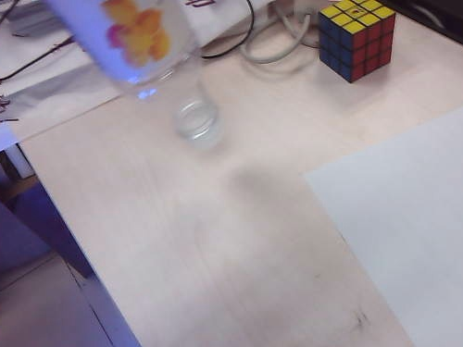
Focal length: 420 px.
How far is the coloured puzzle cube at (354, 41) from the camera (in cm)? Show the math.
Real size ≈ 7.7 cm
Opposite edges: (319, 41), (392, 41)
Size in the image = 392 - 319 = 73 px
Distance = focal length · real size / size in the image = 420 · 7.7 / 73 = 44.3 cm
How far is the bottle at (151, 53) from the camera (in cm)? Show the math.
Real size ≈ 5.8 cm
Opposite edges: (116, 84), (187, 23)
Size in the image = √((187 - 116)² + (84 - 23)²) = 94 px
Distance = focal length · real size / size in the image = 420 · 5.8 / 94 = 25.9 cm
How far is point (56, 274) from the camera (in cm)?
140.8
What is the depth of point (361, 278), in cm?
32.9
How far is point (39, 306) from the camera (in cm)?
134.9
